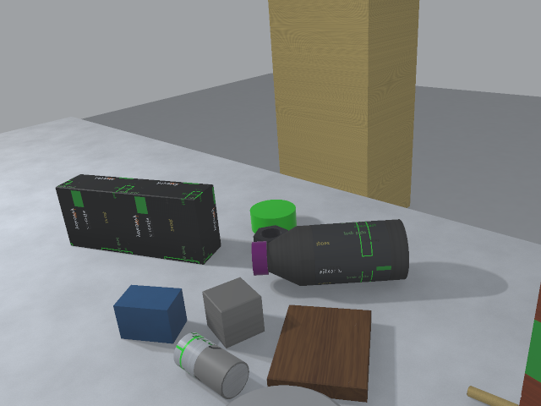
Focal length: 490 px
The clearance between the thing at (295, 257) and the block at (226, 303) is 2.6cm.
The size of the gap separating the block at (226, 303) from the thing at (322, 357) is 1.6cm.
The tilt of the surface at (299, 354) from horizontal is 0°.
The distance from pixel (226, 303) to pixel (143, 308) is 6.4cm.
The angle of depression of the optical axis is 24°.
